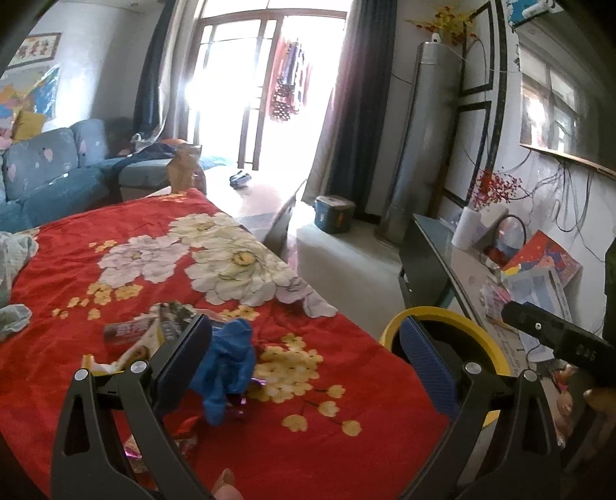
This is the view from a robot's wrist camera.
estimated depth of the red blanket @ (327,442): 0.15 metres
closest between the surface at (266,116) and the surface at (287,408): The surface at (287,408)
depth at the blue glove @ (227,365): 0.15 metres
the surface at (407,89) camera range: 1.54 metres
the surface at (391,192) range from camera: 1.83 metres
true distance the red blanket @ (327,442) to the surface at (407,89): 2.26 metres
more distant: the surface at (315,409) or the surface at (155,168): The surface at (155,168)
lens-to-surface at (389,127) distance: 1.77 metres
